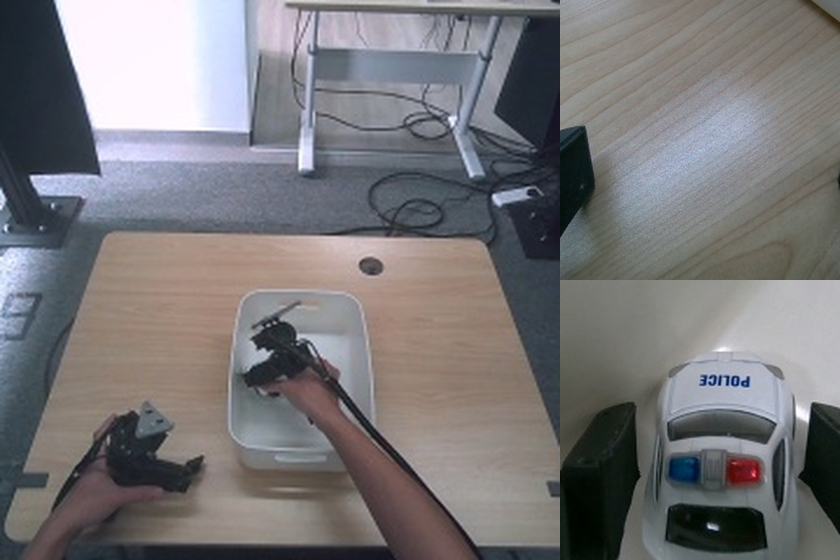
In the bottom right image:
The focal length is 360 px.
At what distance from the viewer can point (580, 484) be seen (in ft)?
0.235

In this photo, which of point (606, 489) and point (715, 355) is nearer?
point (606, 489)

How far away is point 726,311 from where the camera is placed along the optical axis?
0.124m

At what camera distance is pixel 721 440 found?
86 mm

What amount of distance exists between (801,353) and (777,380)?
0.104 ft

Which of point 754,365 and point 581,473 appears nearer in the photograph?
point 581,473

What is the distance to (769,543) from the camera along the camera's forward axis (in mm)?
84

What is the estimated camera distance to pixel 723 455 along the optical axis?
84 mm

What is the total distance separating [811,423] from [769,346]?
0.040 m

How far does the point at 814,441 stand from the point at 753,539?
0.030 m

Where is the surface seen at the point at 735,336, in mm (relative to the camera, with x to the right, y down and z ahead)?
(12, -30, 125)

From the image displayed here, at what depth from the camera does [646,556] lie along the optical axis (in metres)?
0.115

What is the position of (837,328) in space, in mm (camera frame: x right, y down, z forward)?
(47, -32, 121)

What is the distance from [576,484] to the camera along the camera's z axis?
7.2cm

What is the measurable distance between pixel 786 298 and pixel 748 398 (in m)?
0.053

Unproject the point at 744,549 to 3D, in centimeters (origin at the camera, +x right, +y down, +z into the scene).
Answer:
(1.0, 3.0, 8.3)

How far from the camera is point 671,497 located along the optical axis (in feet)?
0.283

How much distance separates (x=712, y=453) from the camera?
0.084 metres

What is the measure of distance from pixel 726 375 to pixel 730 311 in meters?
0.039

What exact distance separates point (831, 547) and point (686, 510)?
5.4 centimetres
